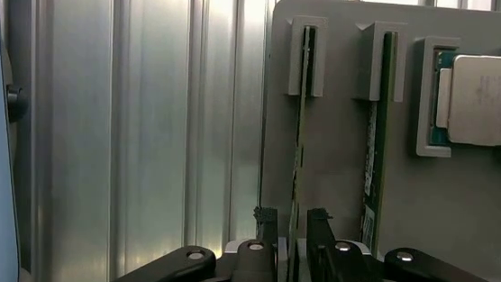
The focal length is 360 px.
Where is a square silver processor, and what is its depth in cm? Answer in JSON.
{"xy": [489, 86], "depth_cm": 16.9}
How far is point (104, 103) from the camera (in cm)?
18.2
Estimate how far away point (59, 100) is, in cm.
18.1
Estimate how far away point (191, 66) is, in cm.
18.5
